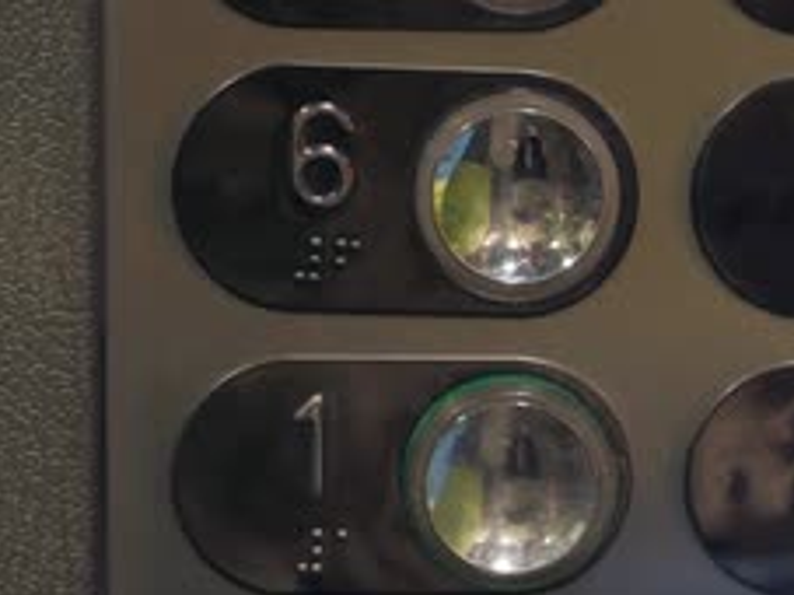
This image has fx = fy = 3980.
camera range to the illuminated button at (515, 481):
55.4 centimeters.
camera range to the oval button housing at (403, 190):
54.8 centimeters.
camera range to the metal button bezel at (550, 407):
54.9 centimeters.
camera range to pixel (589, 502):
55.3 centimeters.
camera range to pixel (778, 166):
55.2 centimeters.
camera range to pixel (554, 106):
54.8 centimeters.
